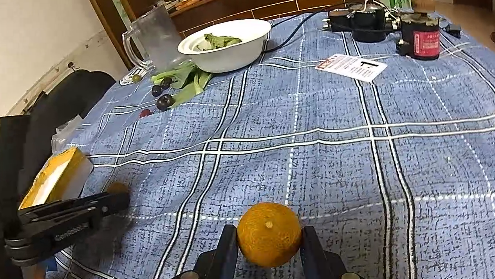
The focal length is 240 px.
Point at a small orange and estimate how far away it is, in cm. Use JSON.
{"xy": [269, 230], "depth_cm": 10.7}
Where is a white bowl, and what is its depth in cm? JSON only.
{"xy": [230, 58], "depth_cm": 31.6}
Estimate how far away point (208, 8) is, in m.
0.909
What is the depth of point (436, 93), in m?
0.200
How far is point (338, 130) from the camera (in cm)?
20.6
